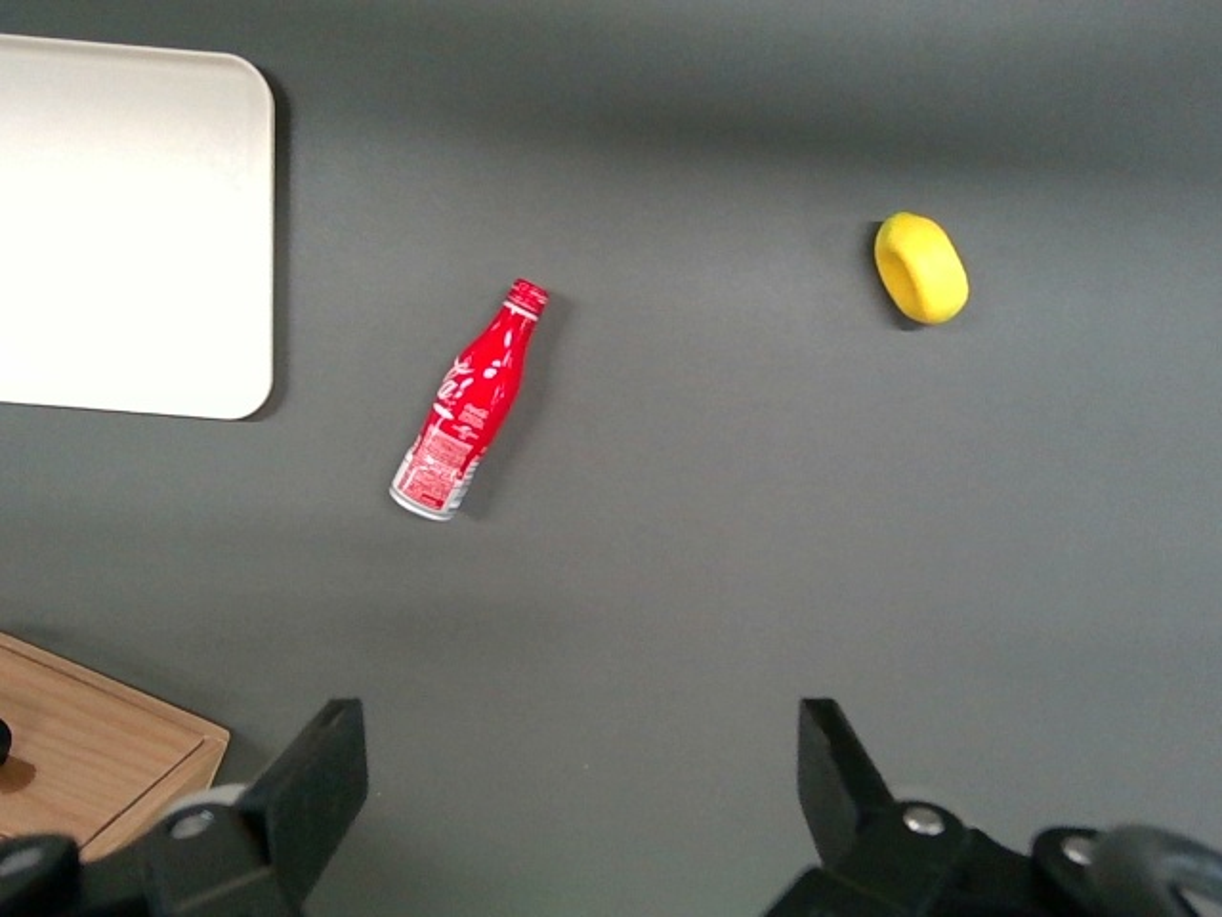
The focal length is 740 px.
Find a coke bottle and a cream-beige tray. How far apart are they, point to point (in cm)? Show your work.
Coke bottle: at (466, 405), depth ≈ 52.8 cm
Cream-beige tray: at (136, 230), depth ≈ 55.5 cm
Difference in the image plane ≈ 29.2 cm
Depth difference = 55.5 - 52.8 = 2.7 cm
Straight-line distance = sqrt(difference in the image plane^2 + depth difference^2) = sqrt(29.2^2 + 2.7^2) = 29.3 cm
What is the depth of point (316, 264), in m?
0.560
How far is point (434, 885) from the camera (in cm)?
63.8
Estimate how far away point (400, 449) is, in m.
0.581
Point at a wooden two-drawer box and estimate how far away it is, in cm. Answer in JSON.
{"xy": [77, 747], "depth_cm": 52.0}
